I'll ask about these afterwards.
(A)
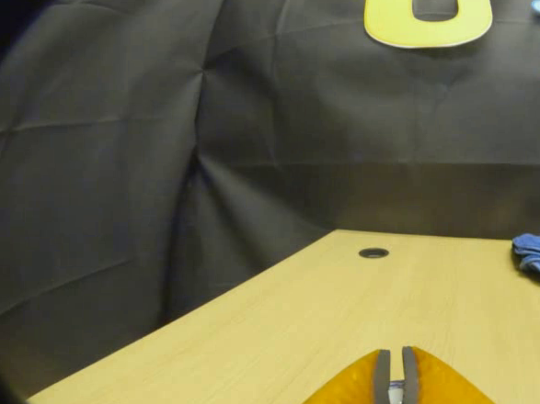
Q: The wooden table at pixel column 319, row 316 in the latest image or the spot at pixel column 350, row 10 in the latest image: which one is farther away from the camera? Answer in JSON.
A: {"answer": "spot at pixel column 350, row 10 in the latest image"}
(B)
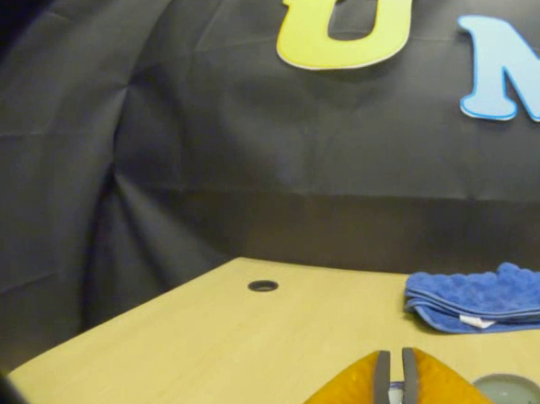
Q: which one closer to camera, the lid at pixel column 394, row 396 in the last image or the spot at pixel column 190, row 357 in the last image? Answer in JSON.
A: {"answer": "lid at pixel column 394, row 396 in the last image"}
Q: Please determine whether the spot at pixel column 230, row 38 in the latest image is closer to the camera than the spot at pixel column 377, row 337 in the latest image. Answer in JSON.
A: {"answer": false}
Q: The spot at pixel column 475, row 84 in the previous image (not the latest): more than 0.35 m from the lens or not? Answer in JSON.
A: {"answer": true}
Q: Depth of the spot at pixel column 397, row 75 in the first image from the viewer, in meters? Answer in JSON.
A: {"answer_m": 0.564}
